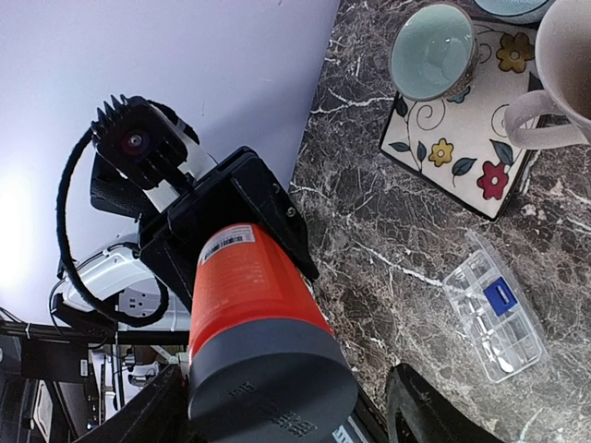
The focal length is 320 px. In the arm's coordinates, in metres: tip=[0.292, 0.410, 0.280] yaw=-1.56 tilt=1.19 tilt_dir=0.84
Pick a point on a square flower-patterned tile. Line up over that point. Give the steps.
Square flower-patterned tile: at (452, 142)
Going straight down, the gripper lands at: (544, 308)
Offset right in the image ≈ -0.076 m
Offset up in the image ≈ 0.189 m
Image right, in the arm's axes = (cos(yaw), sin(yaw)) = (cos(-1.56), sin(-1.56)) = (0.011, -1.000)
Image up, in the arm's axes = (-sin(yaw), cos(yaw)) = (1.000, 0.011)
Move = offset right × image right + offset up × image up = -0.076 × (0.011, -1.000) + 0.189 × (1.000, 0.011) = (0.188, 0.078) m
Goal = tip + move = (0.292, 0.410) + (0.188, 0.078) = (0.480, 0.488) m
Length of the move = √(0.188² + 0.078²) = 0.204 m
Lined up before moving (within 0.02 m)? 0.204 ≥ 0.02, so no
